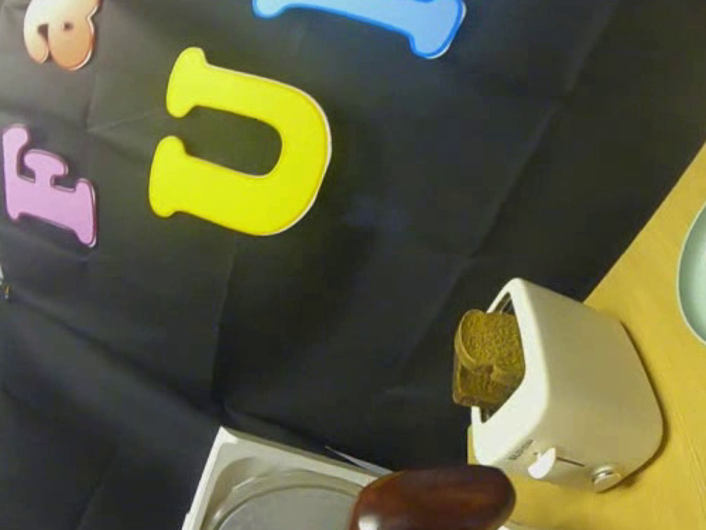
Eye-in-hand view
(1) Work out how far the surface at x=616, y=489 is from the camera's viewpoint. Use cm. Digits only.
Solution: 37.7
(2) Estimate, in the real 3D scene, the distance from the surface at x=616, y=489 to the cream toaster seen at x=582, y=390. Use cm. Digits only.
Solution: 17.2
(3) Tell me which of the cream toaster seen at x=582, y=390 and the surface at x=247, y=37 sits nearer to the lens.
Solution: cream toaster seen at x=582, y=390
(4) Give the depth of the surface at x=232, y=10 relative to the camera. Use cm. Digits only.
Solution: 59.7
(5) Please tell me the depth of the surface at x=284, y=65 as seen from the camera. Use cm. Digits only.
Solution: 63.6
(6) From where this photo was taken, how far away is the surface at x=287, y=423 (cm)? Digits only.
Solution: 106.2
